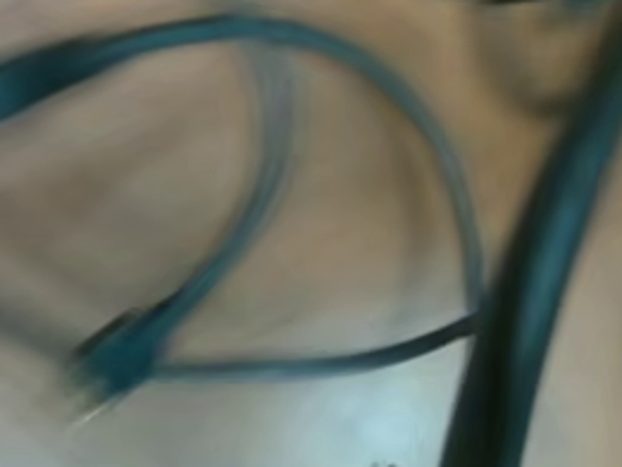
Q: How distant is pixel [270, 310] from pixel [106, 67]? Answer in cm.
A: ~8.6 cm
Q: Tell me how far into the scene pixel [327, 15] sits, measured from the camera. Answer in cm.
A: It's about 22.0 cm away.
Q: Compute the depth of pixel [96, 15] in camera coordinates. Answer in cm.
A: Roughly 19.5 cm from the viewpoint.
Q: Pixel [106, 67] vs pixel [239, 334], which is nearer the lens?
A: pixel [106, 67]
